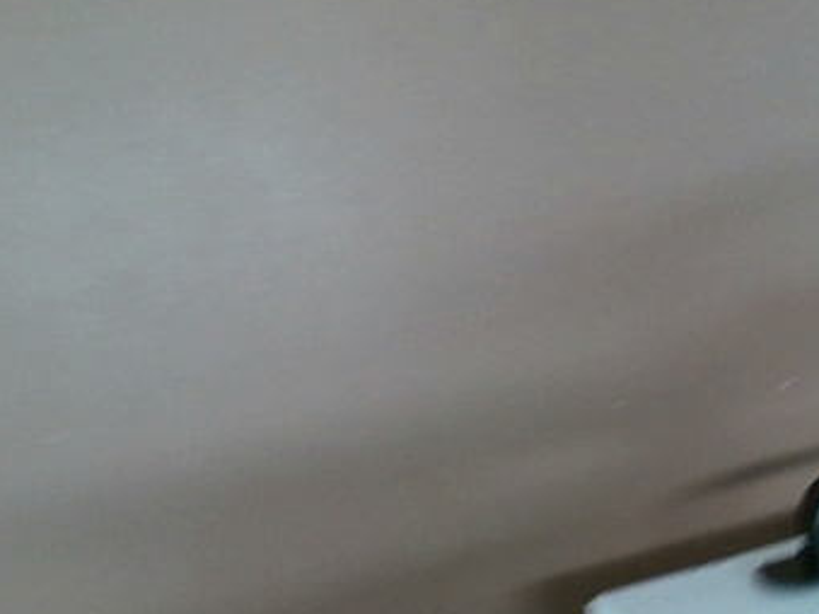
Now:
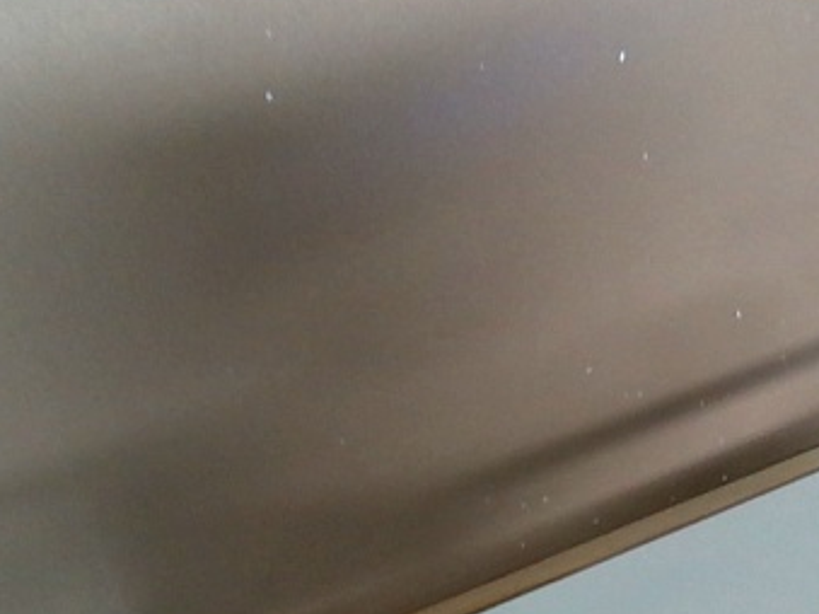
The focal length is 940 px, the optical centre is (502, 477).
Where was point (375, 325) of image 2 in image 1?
[657, 508]
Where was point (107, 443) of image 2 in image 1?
[522, 560]
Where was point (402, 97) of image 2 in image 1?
[678, 396]
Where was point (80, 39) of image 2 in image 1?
[544, 370]
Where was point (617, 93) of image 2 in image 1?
[784, 394]
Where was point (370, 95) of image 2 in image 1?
[664, 395]
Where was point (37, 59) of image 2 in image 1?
[526, 378]
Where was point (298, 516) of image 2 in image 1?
out of view
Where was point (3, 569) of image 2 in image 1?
out of view
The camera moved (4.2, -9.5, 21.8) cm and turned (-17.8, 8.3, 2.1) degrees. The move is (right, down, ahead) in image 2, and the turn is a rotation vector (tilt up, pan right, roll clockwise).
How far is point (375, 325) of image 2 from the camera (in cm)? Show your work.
Match in image 1: (657, 508)
Lens distortion: small
Corrected for the turn = (657, 508) rotated by (17.8, -8.3, -2.1) degrees = (517, 207)
Parallax in x = 517 - 375 = 142 px
Pixels from centre = 517 - 502 = 15 px
Depth = (focal length * move right - pixels from centre * move ahead) / parallax = (940 * 4.2 - 15 * 21.8) / 142 = (3948 - 327) / 142 = 3621 / 142 = 25.5 cm
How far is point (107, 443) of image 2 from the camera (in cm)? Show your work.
Match in image 1: (522, 560)
Lens distortion: small
Corrected for the turn = (522, 560) rotated by (17.8, -8.3, -2.1) degrees = (381, 265)
Parallax in x = 381 - 107 = 274 px
Pixels from centre = 381 - 502 = -121 px
Depth = (focal length * move right - pixels from centre * move ahead) / parallax = (940 * 4.2 - (-121) * 21.8) / 274 = (3948 - (-2637.8)) / 274 = 6585.8 / 274 = 24.0 cm
